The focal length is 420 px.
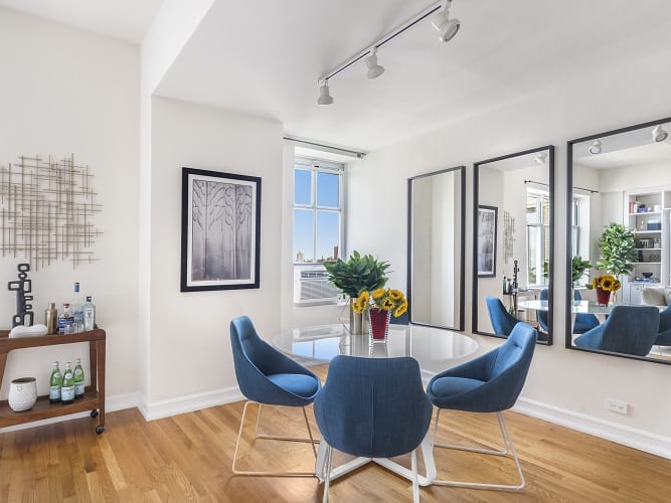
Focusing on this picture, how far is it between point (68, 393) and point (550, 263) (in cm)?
368

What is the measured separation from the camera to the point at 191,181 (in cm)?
339

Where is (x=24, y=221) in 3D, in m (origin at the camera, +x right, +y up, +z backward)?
(-2.26, 0.21, -2.95)

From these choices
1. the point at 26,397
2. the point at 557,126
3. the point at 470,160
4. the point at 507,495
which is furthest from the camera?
the point at 470,160

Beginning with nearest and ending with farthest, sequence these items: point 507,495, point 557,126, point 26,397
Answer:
point 507,495 < point 26,397 < point 557,126

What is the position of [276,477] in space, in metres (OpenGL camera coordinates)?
(-0.34, -1.29, -2.38)

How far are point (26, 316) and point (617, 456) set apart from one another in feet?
13.2

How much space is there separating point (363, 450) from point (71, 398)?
2.27m

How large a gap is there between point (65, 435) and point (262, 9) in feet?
10.0

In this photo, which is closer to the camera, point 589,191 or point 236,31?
point 236,31

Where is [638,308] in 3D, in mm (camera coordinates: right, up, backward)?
(2010, -378, -2858)

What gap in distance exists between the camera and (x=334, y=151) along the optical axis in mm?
4905

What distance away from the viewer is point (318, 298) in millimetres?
5062

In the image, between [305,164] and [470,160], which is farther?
[305,164]

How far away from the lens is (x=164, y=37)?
9.29ft

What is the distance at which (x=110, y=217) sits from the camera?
3334mm

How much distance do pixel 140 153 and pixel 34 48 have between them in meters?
1.00

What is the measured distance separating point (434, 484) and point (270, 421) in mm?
1362

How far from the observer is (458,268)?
401 centimetres

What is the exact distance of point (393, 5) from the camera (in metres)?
2.11

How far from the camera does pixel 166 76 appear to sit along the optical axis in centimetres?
287

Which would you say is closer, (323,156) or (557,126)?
(557,126)

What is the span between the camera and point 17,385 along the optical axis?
2694 millimetres
